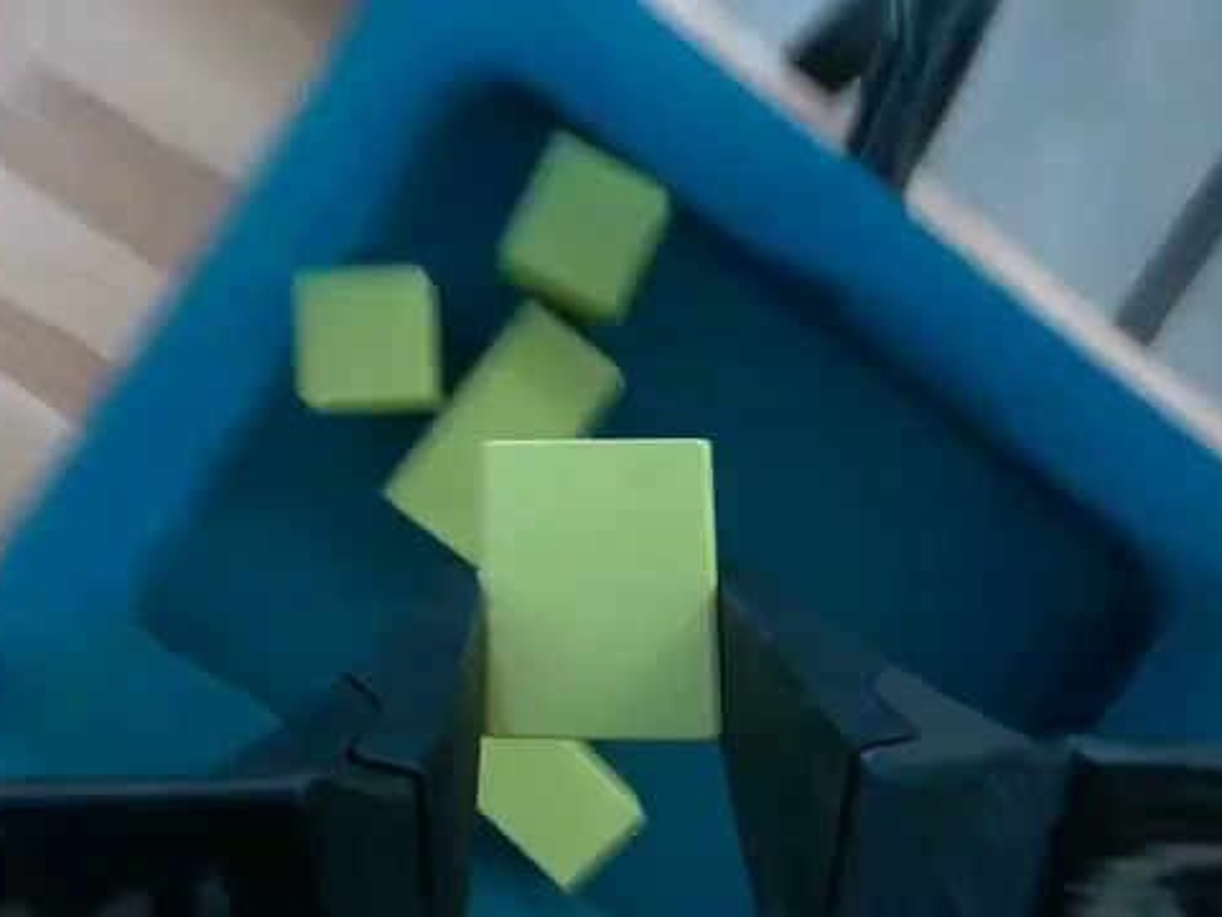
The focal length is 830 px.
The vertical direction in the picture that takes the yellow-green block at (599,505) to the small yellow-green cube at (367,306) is up.
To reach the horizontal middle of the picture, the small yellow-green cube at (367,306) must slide right.
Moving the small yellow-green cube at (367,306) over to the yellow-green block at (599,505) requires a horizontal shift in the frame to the right.
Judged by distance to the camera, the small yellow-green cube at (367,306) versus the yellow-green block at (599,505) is farther.
